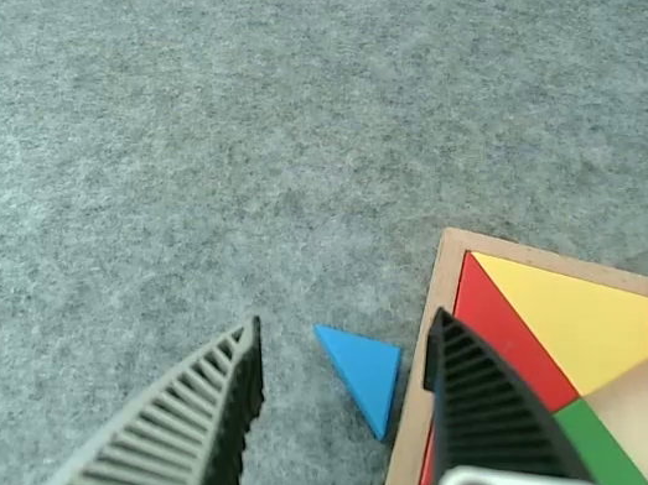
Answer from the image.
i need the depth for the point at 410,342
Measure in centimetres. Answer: Around 22.0 centimetres
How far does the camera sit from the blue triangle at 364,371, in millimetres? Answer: Around 205 millimetres
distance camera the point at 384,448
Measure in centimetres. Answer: Around 20.0 centimetres
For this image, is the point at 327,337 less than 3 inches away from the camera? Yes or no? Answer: No
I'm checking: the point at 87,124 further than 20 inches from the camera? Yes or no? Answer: No
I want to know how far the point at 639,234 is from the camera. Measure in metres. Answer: Around 0.249 metres
